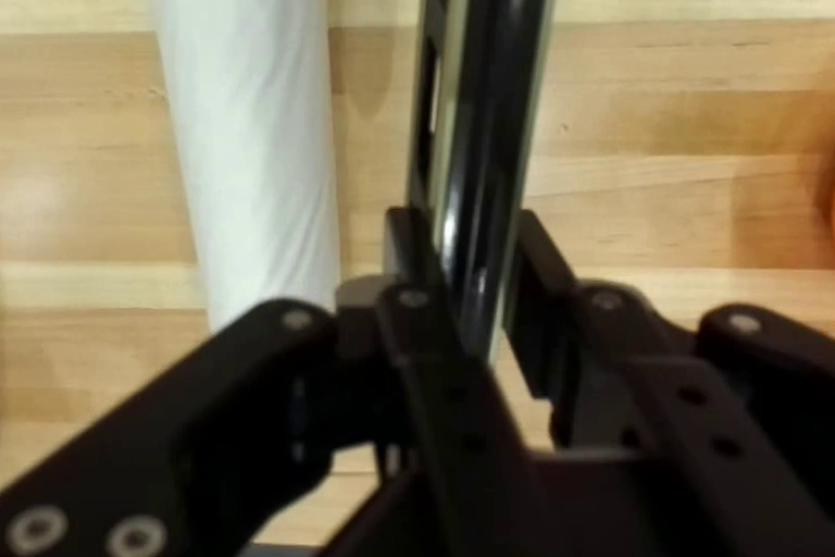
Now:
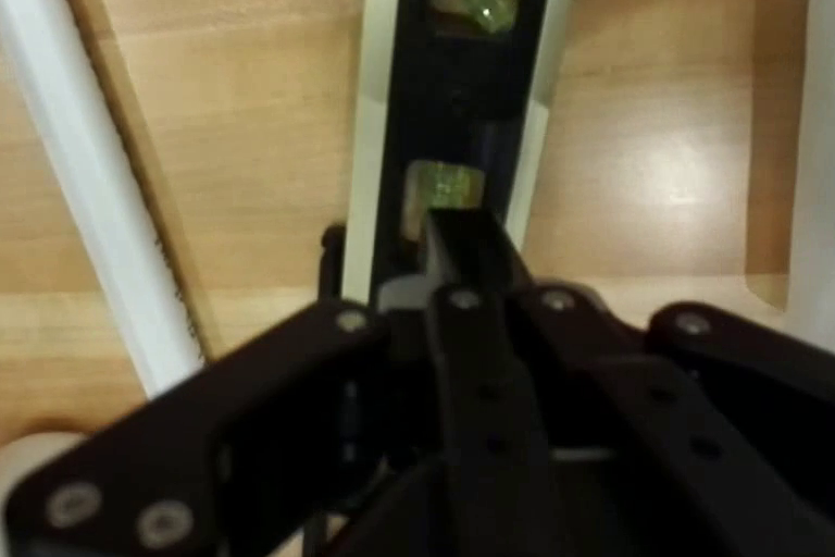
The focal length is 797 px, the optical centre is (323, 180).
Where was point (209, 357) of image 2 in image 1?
out of view
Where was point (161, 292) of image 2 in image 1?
out of view
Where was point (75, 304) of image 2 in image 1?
out of view
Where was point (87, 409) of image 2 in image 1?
out of view
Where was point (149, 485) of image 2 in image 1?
on the gripper
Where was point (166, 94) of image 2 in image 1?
out of view
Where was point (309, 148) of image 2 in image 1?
out of view
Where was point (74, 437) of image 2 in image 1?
out of view
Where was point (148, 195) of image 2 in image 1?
out of view
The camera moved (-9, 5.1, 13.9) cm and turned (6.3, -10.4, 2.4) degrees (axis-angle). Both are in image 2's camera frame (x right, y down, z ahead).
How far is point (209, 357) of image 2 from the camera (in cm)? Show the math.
In image 1: out of view, so can't triangulate
Estimated depth ~ 26.1 cm
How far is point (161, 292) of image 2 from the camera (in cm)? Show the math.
In image 1: out of view, so can't triangulate
Estimated depth ~ 23.6 cm
